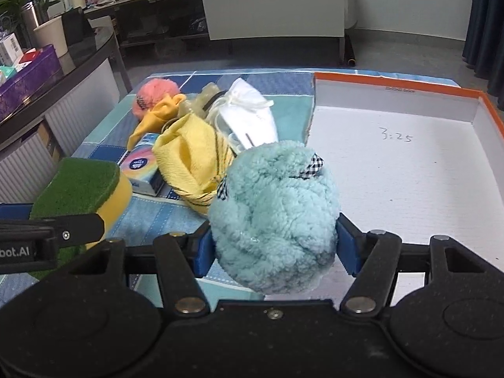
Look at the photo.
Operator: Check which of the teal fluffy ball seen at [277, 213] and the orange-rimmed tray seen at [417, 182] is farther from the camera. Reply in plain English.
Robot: Out of the teal fluffy ball seen at [277, 213] and the orange-rimmed tray seen at [417, 182], the one further from the camera is the orange-rimmed tray.
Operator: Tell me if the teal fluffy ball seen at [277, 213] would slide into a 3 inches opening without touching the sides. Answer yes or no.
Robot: yes
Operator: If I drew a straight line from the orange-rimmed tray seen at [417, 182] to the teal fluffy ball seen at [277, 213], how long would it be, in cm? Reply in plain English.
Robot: The actual distance between the orange-rimmed tray seen at [417, 182] and the teal fluffy ball seen at [277, 213] is close to 20.7 centimeters.
